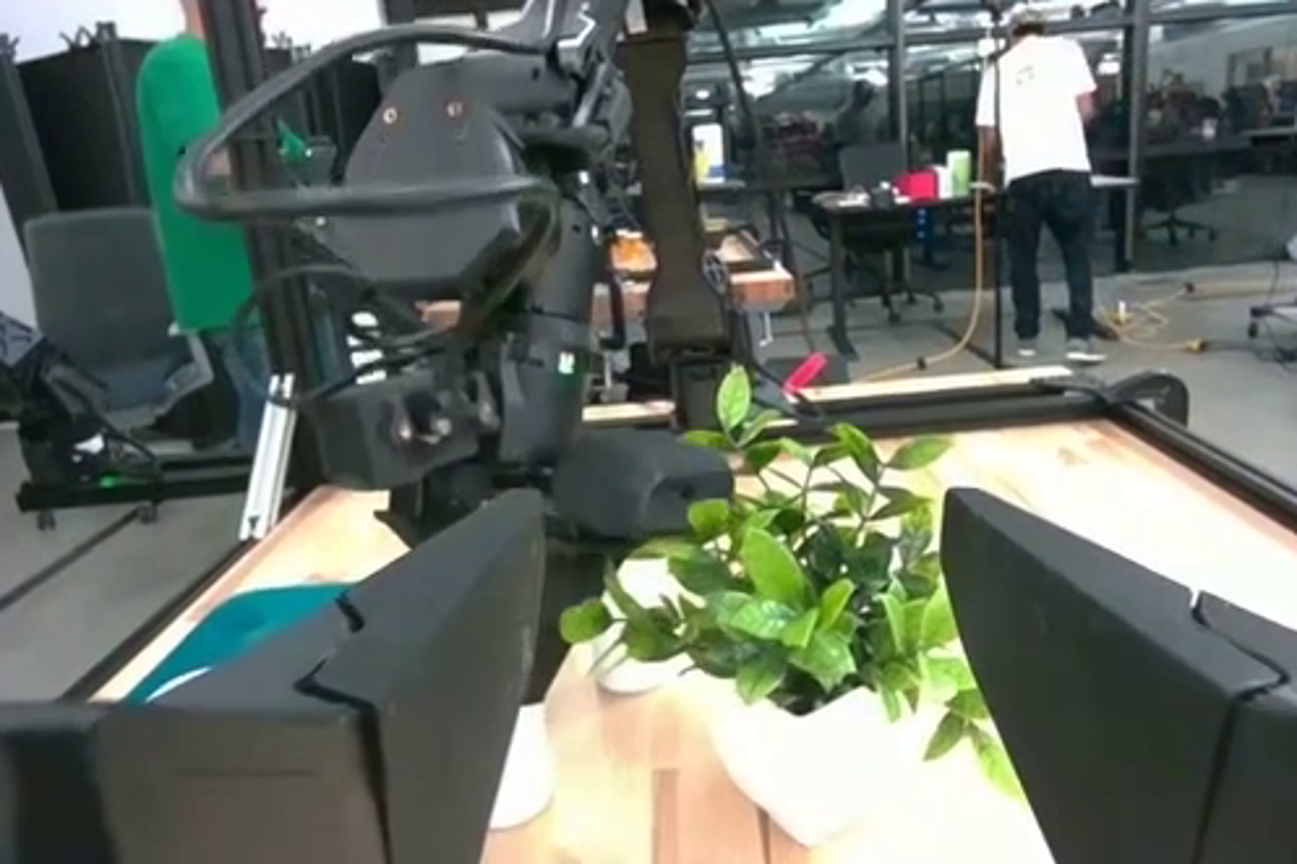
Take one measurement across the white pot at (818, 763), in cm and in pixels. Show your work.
True size ≈ 8.2 cm
Edges: (731, 779), (923, 759)
Size in the image = √((923 − 731)² + (779 − 759)²) = 193 px
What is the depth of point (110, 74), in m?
3.160
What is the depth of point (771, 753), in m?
0.323
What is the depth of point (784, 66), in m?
4.077
